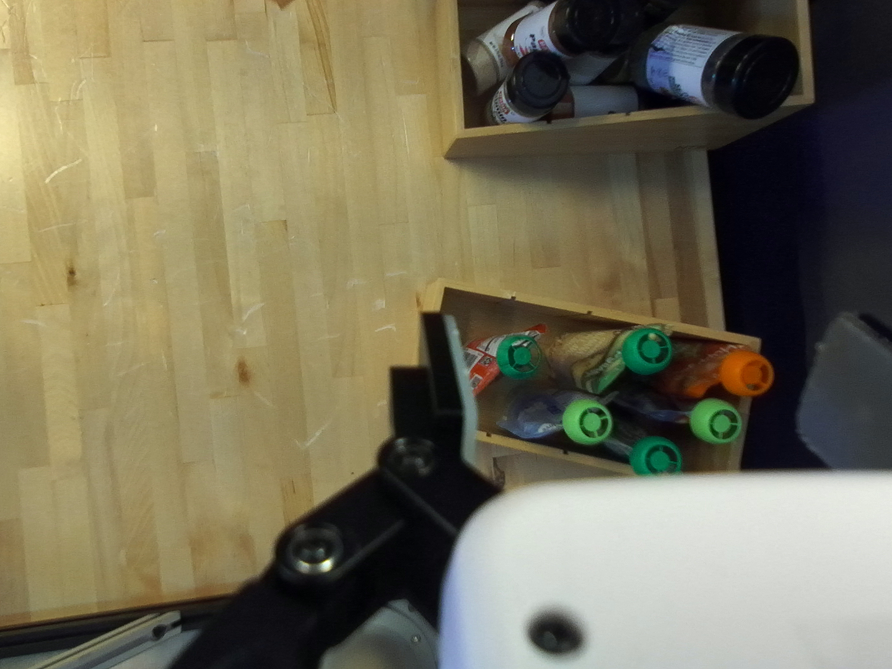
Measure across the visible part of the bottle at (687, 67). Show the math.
True size ≈ 13.1 cm
Opposite edges: (628, 60), (795, 82)
Apparent size = √((795 - 628)² + (82 - 60)²) = 168 px
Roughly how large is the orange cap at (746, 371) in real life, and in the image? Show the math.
True size ≈ 3.2 cm
Opposite edges: (746, 350), (746, 396)
Apparent size = 396 - 350 = 46 px
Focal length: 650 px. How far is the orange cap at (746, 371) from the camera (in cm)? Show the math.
Depth = focal length · true size / apparent size = 650 · 3.2 / 46 = 45.2 cm
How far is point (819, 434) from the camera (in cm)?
15.2
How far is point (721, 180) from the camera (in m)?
0.75
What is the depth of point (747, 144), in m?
0.77
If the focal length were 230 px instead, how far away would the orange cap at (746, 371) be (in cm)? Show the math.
Depth = focal length · true size / apparent size = 230 · 3.2 / 46 = 16.0 cm
